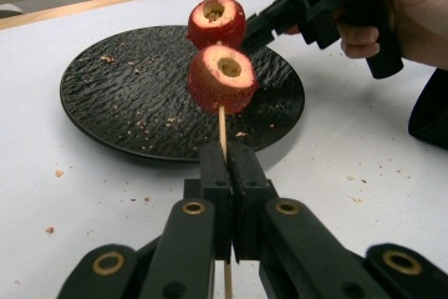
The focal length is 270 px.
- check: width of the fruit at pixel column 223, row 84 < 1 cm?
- No.
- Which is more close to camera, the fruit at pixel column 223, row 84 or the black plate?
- The fruit.
